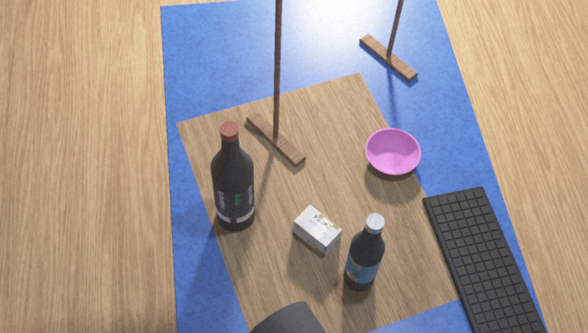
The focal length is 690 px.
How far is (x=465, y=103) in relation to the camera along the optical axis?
5.050 ft

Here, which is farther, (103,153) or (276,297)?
(103,153)

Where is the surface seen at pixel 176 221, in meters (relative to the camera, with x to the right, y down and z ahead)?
(-0.232, 0.109, 1.360)

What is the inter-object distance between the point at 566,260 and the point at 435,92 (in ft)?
2.624

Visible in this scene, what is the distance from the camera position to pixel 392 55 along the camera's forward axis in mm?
1590

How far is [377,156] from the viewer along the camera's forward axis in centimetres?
145.2

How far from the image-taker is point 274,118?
54.89 inches

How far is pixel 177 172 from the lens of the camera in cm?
141.9

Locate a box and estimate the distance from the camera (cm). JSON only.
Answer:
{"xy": [317, 230], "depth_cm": 131.0}

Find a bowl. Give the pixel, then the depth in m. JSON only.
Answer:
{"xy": [392, 151], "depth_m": 1.460}

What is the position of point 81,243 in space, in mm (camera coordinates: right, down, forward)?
(-614, 223, 1989)

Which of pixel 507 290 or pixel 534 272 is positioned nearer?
pixel 507 290

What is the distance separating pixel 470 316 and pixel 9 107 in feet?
5.397

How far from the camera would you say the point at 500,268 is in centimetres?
131.3

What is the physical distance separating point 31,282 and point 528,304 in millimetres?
1334

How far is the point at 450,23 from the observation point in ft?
8.183

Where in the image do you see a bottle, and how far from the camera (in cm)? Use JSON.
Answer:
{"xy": [365, 254], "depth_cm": 117.1}

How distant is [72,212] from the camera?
2.041m

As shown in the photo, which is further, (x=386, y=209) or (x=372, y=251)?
(x=386, y=209)

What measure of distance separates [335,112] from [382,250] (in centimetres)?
42.8
